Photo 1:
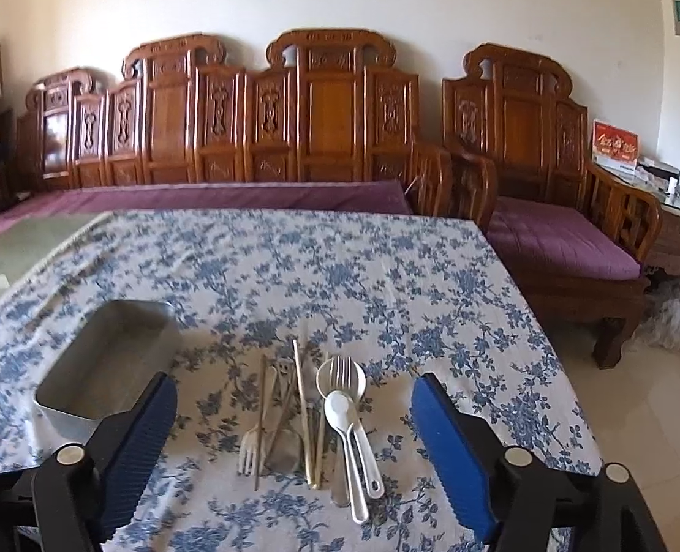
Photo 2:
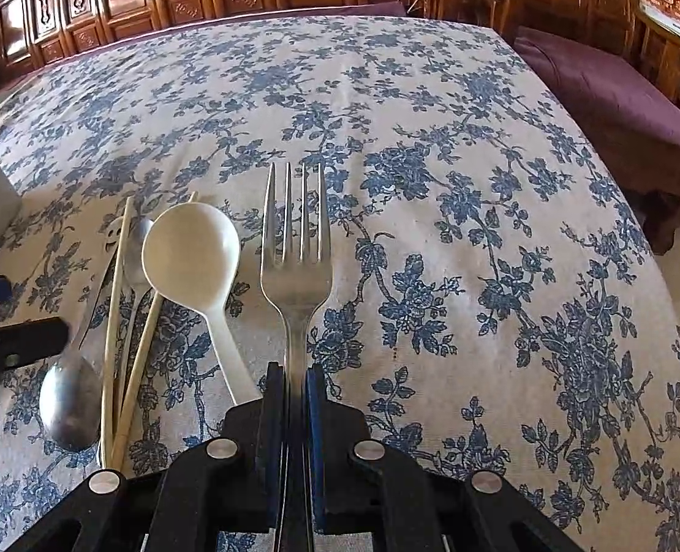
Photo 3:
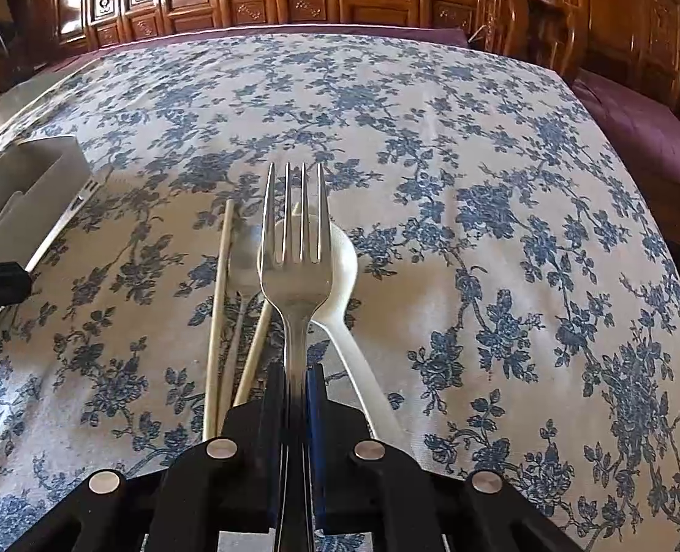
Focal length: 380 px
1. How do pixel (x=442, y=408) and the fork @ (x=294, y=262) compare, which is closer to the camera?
the fork @ (x=294, y=262)
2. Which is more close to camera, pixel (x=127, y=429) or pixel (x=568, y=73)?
pixel (x=127, y=429)
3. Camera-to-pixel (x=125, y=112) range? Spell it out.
forty centimetres
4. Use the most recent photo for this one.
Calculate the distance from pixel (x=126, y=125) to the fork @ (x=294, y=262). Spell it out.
thirty-eight centimetres
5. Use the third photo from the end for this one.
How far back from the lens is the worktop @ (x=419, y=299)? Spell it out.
sixty centimetres
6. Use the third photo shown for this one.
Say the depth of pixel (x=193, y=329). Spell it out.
twenty centimetres
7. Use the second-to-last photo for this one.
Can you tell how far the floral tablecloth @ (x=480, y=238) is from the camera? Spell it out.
twenty-two centimetres
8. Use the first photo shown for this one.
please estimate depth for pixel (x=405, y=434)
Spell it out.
thirty-eight centimetres
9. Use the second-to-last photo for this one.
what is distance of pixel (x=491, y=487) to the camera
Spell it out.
seven centimetres
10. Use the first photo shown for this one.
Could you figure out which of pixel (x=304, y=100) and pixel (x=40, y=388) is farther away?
pixel (x=304, y=100)
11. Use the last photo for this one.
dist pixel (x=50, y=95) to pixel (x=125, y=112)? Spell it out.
thirty-five centimetres
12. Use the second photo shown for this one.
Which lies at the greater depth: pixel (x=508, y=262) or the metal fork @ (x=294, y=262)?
pixel (x=508, y=262)
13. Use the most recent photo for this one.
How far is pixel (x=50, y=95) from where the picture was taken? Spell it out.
fifty-two centimetres
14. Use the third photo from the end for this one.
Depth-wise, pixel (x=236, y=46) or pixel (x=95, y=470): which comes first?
pixel (x=95, y=470)
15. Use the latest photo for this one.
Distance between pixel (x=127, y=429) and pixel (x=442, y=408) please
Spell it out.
sixteen centimetres
